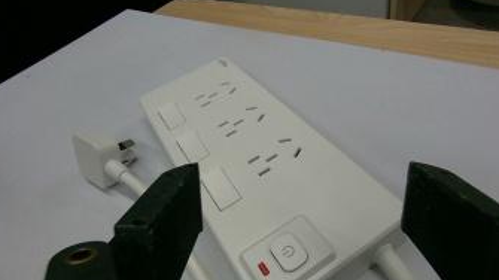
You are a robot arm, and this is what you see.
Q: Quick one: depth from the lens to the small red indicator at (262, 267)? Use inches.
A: ~5.8 inches.
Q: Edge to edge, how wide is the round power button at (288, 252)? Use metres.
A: ~0.014 metres.
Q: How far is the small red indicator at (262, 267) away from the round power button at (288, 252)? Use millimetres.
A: ~13 millimetres.
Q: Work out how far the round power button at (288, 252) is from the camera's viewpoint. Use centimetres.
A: ~15.0 centimetres.
